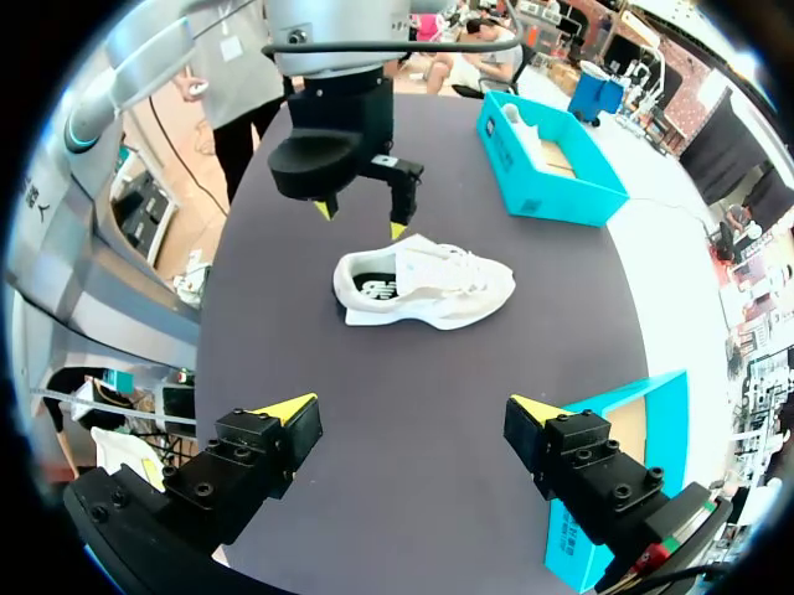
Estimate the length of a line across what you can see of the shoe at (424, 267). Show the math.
Physical size ≈ 12.5 cm
Endpoints: (422, 322), (426, 237)
Size in the image = √((426 - 422)² + (322 - 237)²) = 85 px
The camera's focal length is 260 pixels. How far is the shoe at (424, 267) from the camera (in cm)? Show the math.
Distance from the camera = focal length × physical size / size in the image = 260 × 12.5 / 85 = 38.2 cm
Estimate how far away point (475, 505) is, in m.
0.329
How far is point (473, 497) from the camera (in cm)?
33.4
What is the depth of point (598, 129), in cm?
228.8
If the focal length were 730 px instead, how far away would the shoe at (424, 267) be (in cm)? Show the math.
Distance from the camera = focal length × physical size / size in the image = 730 × 12.5 / 85 = 107.4 cm
